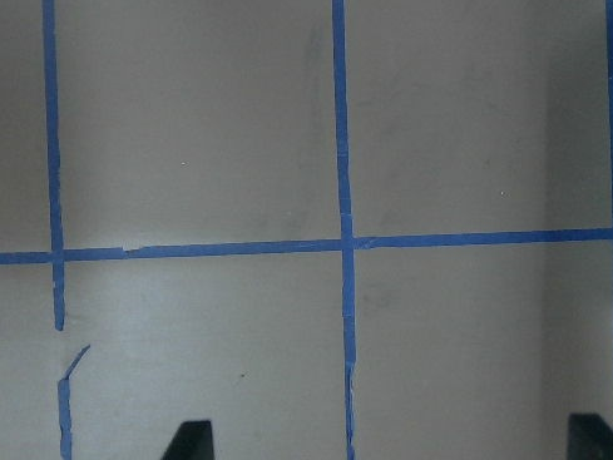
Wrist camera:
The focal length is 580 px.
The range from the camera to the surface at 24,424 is 51.5 centimetres.
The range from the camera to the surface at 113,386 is 51.1 centimetres.
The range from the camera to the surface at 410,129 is 49.0 centimetres.
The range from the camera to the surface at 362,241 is 49.7 centimetres.
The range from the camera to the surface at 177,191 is 50.0 centimetres.
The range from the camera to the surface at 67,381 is 51.3 centimetres.
